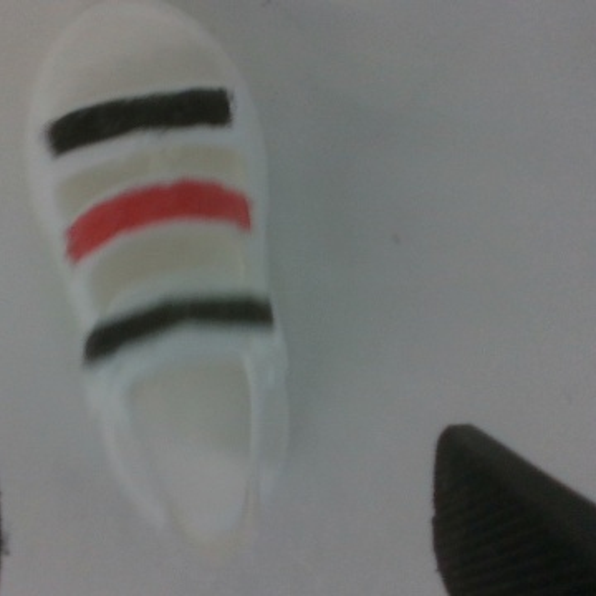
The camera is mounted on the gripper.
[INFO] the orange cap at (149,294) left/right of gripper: orange cap not visible
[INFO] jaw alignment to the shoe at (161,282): left 1.2 cm, then up 1.7 cm
